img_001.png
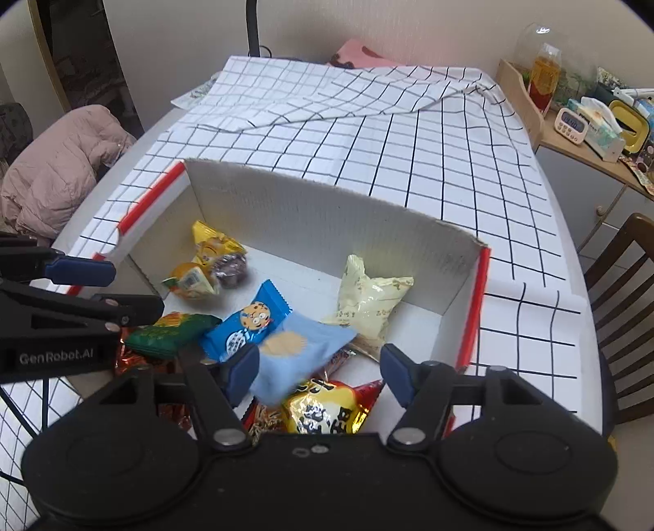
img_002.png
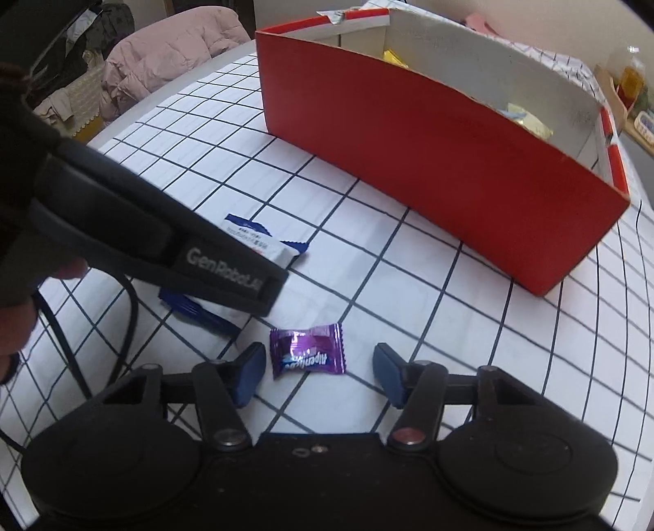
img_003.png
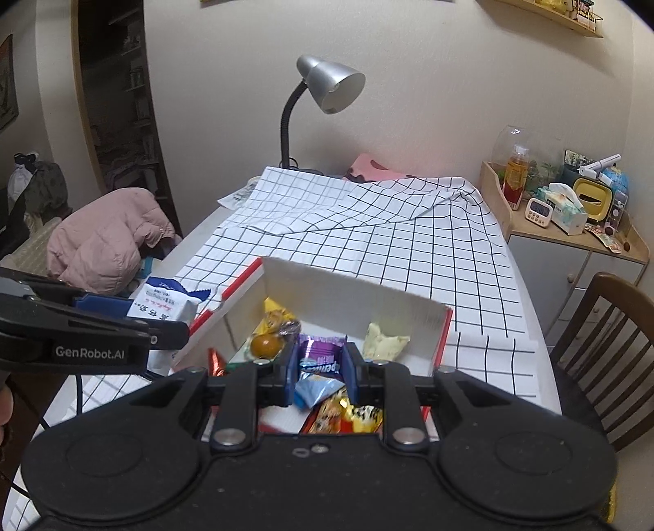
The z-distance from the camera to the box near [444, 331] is 33.1 centimetres.
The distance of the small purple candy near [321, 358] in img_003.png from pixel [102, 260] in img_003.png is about 101.2 centimetres.
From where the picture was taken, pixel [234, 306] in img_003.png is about 40.9 centimetres away.
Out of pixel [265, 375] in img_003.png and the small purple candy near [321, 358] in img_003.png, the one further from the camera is the small purple candy near [321, 358] in img_003.png.
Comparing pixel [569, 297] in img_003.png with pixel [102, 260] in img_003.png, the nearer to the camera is pixel [569, 297] in img_003.png.
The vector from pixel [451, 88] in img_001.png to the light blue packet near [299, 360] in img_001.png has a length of 59.3 centimetres.
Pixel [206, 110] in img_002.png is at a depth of 30.7 centimetres.
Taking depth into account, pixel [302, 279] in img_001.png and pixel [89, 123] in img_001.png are 97.9 centimetres apart.
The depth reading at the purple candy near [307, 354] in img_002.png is 16.3 centimetres.
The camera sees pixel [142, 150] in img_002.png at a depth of 27.3 centimetres.
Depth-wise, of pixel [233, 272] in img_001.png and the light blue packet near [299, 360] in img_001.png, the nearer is the light blue packet near [299, 360] in img_001.png.
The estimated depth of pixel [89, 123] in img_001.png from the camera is 68.3 centimetres.
